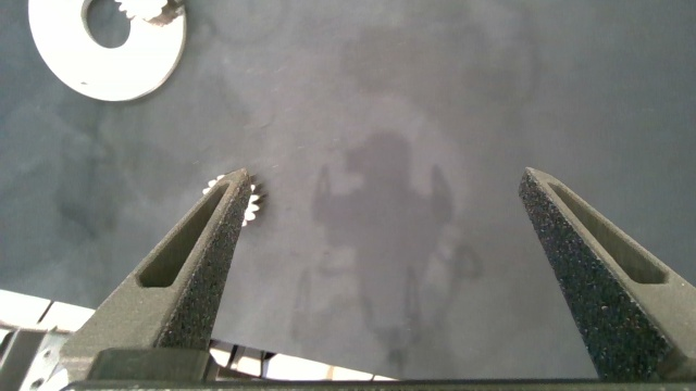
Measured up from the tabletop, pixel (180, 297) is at 268 mm.
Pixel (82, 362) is 283 mm above the tabletop.
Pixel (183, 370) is 283 mm above the tabletop.
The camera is 336 mm above the tabletop.
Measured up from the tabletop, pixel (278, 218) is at 0 mm.
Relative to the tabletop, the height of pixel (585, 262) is 249 mm.
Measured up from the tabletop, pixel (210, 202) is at 235 mm.
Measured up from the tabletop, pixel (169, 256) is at 256 mm.
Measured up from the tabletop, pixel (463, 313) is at 0 mm.
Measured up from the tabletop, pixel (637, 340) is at 268 mm.
